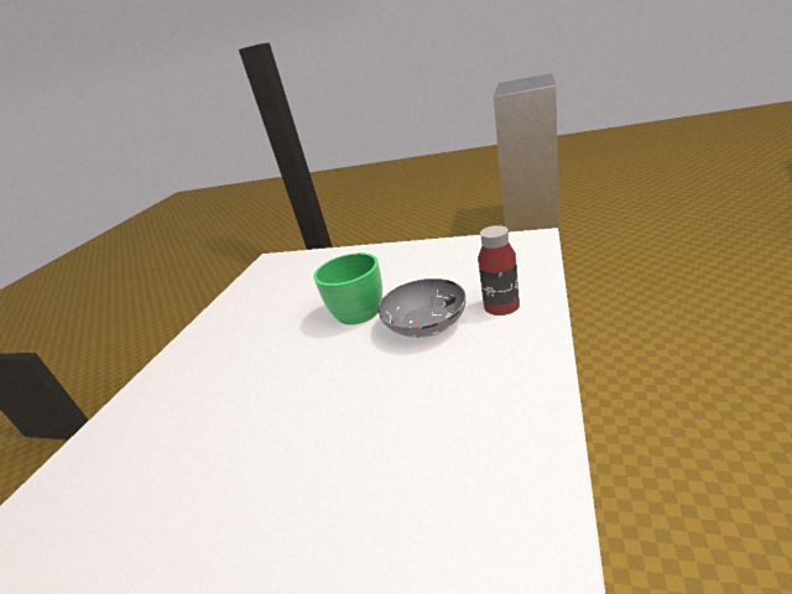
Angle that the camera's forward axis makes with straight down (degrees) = 60 deg
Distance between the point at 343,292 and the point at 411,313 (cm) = 9 cm
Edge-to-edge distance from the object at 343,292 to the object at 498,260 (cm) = 12 cm
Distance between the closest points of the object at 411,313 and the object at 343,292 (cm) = 1 cm
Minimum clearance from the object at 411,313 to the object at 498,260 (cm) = 2 cm
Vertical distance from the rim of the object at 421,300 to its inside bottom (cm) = 3 cm
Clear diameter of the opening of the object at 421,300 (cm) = 10 cm
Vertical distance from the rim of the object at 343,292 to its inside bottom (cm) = 6 cm
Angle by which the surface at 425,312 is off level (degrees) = 1 deg
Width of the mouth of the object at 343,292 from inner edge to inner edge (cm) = 8 cm
